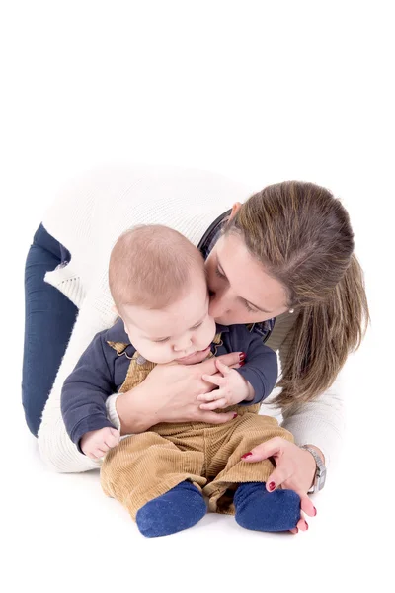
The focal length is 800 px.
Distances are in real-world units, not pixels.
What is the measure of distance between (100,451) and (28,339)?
1.19 metres

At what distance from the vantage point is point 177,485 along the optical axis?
2086 millimetres

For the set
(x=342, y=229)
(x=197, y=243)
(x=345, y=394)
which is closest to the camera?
(x=342, y=229)

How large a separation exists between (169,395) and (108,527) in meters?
0.38

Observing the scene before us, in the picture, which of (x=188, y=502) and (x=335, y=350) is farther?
(x=335, y=350)

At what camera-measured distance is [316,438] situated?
2438 mm

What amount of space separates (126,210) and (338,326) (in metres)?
0.83

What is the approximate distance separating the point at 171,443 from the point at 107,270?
0.65 metres

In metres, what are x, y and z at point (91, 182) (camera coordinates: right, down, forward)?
(-0.41, -0.44, 3.08)

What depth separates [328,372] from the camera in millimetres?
2578

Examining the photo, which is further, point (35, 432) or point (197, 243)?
point (35, 432)

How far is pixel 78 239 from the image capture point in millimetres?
3041

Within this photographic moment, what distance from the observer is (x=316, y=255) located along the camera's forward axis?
1987 mm

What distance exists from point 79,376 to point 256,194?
710 millimetres

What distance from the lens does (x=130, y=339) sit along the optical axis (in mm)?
2156

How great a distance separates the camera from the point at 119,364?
2.29m

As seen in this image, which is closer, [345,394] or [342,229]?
[342,229]

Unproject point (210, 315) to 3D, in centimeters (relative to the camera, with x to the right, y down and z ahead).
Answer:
(4, 5, 214)

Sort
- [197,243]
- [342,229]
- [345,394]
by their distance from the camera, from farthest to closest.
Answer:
[345,394] → [197,243] → [342,229]

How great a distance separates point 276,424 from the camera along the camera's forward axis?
232 cm

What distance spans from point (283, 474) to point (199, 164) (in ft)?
7.89

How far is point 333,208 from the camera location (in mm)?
2008

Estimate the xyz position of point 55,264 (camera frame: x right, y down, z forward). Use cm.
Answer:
(-60, -14, 338)
